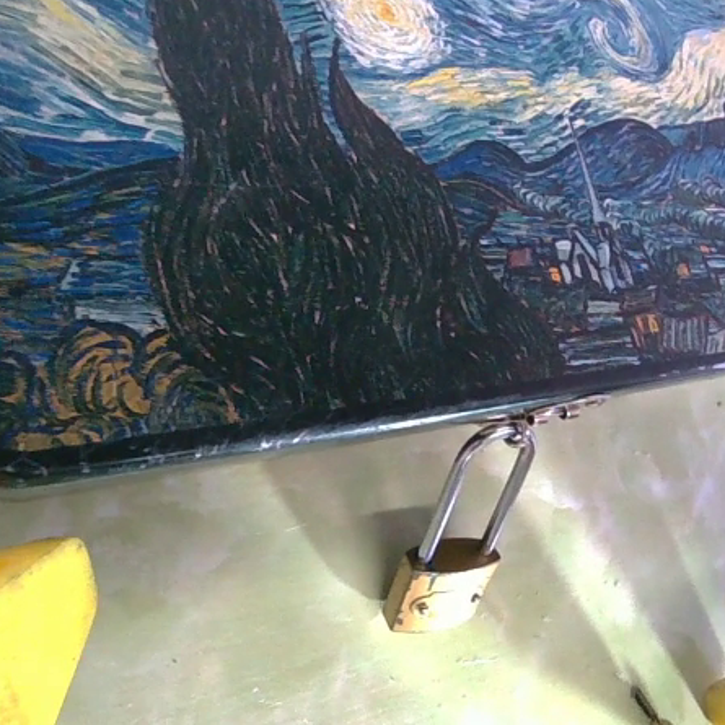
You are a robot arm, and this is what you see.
how far is the tiny brass-gold padlock seen at <442, 584> in front of gripper along the direction its pointing
Roughly is fine. Use a full sentence.
=> The along-axis distance from the fingertips to the tiny brass-gold padlock seen at <442, 584> works out to 5cm.
lateral offset of the tiny brass-gold padlock seen at <442, 584> from the gripper fingers? Roughly is fine. Use a full sentence.
=> In the left-right direction, the tiny brass-gold padlock seen at <442, 584> is displaced from the claw by 1cm to the right.
